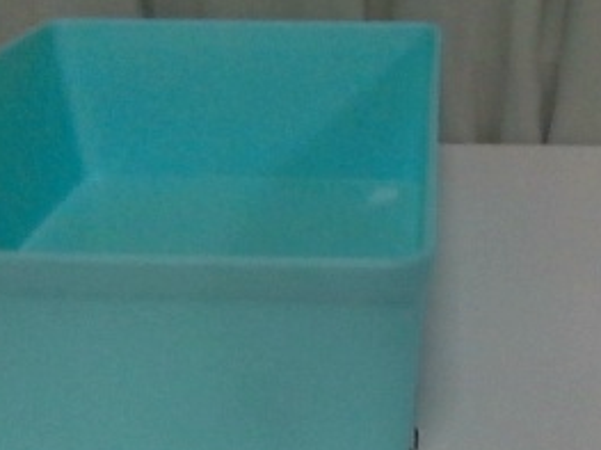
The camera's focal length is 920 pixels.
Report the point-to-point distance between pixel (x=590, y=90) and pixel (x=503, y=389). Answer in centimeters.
~28.6 cm
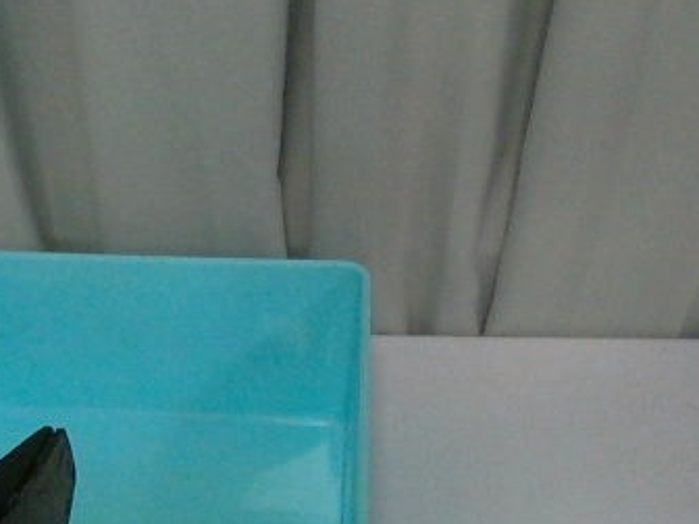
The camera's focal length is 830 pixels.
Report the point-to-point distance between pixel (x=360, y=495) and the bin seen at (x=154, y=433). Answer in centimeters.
~18.7 cm
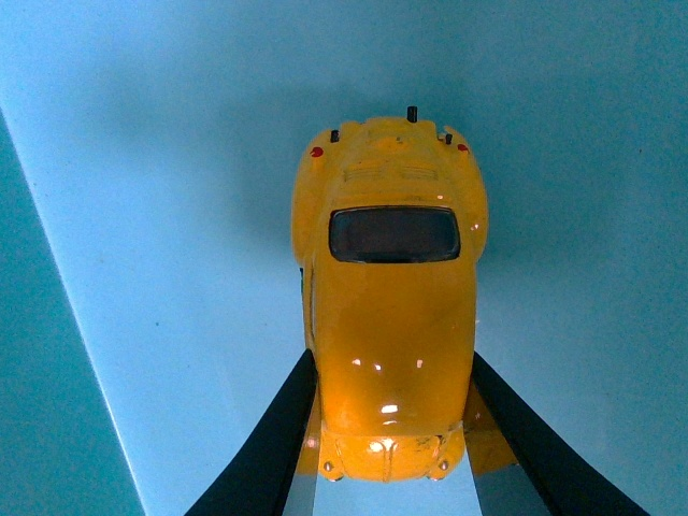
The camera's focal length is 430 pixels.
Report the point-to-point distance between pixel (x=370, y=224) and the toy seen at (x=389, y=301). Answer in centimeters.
~1.6 cm
